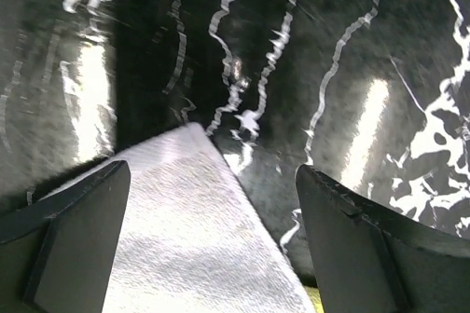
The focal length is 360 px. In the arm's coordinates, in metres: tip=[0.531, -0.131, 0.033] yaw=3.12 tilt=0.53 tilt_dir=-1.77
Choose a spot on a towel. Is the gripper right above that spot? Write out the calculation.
Towel: at (200, 274)
Spot straight below the gripper: (209, 153)
Gap right in the image ≈ -0.005 m
Gap up in the image ≈ -0.069 m
Image right, in the arm's axes = (cos(yaw), sin(yaw)) = (cos(3.12), sin(3.12)) = (-1.000, 0.022)
Image up, in the arm's axes = (-sin(yaw), cos(yaw)) = (-0.022, -1.000)
Move = gap right × image right + gap up × image up = -0.005 × (-1.000, 0.022) + (-0.069) × (-0.022, -1.000) = (0.007, 0.069) m
Goal = tip + move = (0.531, -0.131) + (0.007, 0.069) = (0.538, -0.062) m
Distance to move = √(0.007² + 0.069²) = 0.069 m
Lined up (within 0.02 m)? 0.069 ≥ 0.02, so no
